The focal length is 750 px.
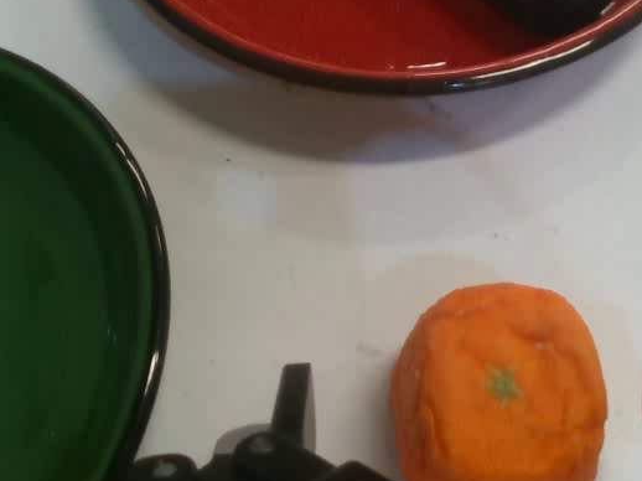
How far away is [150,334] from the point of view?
0.22 m

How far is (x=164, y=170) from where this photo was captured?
0.27 meters

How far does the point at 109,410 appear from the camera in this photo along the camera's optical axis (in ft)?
0.72

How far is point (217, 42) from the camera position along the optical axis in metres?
0.25

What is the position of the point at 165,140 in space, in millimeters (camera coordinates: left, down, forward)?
(57, -36, 275)

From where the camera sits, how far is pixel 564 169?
0.26 m

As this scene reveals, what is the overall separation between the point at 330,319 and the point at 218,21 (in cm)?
12.6

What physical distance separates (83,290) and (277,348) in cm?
6.6

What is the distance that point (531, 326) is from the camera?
186 mm

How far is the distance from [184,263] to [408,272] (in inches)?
2.97

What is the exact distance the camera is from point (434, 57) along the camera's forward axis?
284 millimetres

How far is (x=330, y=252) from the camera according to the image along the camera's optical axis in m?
0.25

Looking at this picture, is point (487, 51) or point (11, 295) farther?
point (487, 51)

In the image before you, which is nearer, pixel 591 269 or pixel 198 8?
pixel 591 269

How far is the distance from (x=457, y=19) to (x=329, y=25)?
0.05 metres

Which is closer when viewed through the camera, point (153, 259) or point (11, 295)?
point (153, 259)

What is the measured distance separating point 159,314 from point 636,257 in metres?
0.15

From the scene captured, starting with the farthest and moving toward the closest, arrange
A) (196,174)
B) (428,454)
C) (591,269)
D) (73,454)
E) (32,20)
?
(32,20), (196,174), (591,269), (73,454), (428,454)

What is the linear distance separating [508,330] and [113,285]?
12.7 cm

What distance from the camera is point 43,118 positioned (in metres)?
0.25

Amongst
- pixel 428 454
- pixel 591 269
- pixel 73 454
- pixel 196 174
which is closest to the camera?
pixel 428 454

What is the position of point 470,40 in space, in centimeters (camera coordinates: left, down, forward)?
(-5.7, -7.6, 28.7)

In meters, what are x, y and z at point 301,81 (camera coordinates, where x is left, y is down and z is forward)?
(0.006, -0.052, 0.246)
